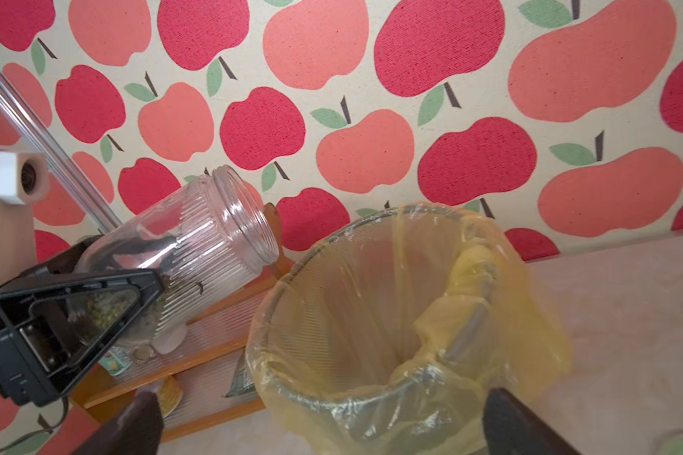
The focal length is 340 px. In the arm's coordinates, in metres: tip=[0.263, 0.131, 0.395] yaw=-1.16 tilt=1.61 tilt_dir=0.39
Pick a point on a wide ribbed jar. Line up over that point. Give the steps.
Wide ribbed jar: at (208, 236)
Spot straight below the gripper: below the image
Error right in the image ≈ -0.067 m
Error up in the image ≈ 0.124 m
Image right, in the arm's axes = (cos(yaw), sin(yaw)) = (cos(-1.16), sin(-1.16)) = (0.399, -0.917)
Image up, in the arm's axes = (-sin(yaw), cos(yaw)) = (0.917, 0.399)
Move = error right · image right + error up · image up = -0.067 · (0.399, -0.917) + 0.124 · (0.917, 0.399) = (0.087, 0.111) m
New position = tip + move = (0.263, 0.131) + (0.087, 0.111) = (0.350, 0.242) m
Distance to move = √(0.087² + 0.111²) = 0.141 m
Lined up before moving (within 0.02 m)? 0.141 ≥ 0.02, so no
